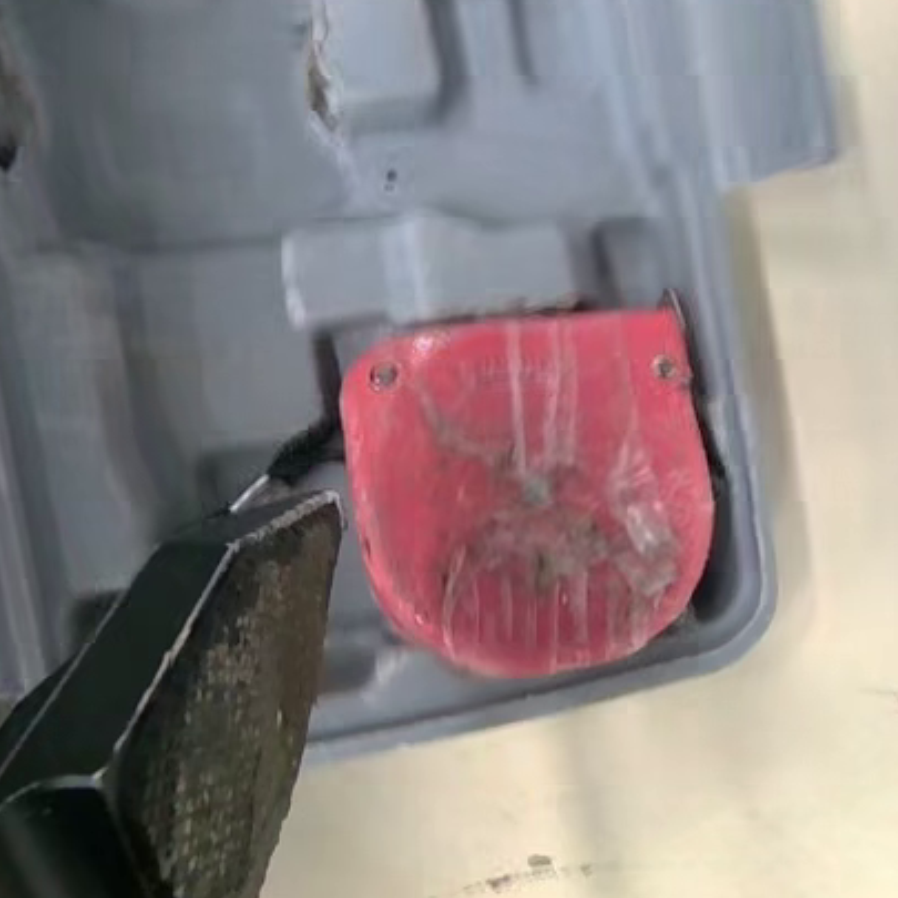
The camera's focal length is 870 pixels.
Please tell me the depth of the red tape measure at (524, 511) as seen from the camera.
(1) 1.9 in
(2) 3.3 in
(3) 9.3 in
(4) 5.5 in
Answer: 4
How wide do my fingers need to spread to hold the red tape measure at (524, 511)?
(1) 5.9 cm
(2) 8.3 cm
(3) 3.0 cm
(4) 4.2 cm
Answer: 1
